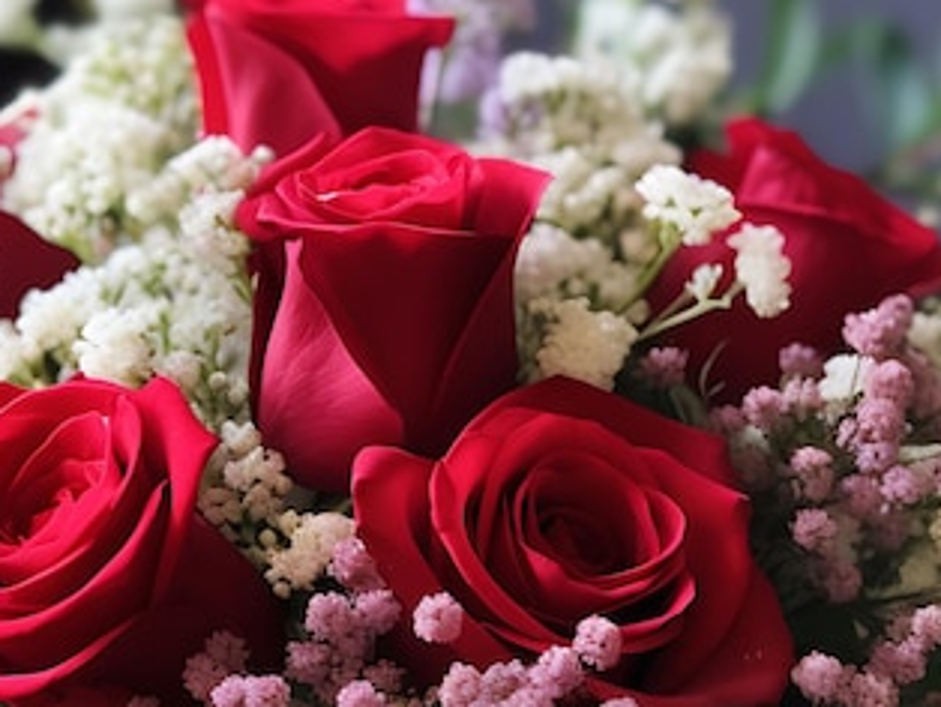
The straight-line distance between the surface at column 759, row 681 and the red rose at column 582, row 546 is 1.6 in.
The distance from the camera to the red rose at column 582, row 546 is 26.0 in.
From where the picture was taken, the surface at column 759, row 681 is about 25.6 in away.
